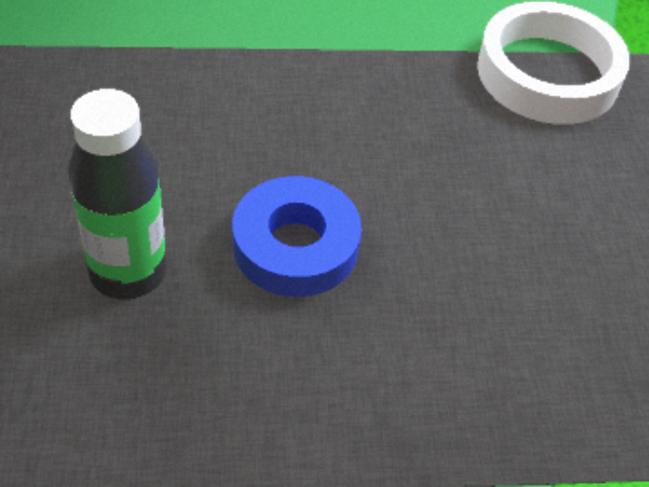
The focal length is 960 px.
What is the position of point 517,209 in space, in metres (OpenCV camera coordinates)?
(0.115, -0.021, 0.576)

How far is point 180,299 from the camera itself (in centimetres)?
52.0

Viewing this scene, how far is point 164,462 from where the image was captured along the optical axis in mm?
463

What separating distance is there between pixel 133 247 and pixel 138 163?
0.052 metres

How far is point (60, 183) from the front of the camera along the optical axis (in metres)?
0.564

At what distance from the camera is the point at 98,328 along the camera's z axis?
50.5 cm

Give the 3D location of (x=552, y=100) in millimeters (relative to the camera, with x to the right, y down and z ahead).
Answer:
(145, -91, 608)

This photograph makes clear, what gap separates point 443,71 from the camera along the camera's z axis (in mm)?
648

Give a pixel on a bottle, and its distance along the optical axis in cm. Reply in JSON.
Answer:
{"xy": [116, 196], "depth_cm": 45.2}

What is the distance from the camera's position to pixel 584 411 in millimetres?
494

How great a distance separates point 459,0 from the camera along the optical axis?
0.699 meters

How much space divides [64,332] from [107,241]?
6.0 centimetres

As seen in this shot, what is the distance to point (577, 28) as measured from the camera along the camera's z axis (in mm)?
661
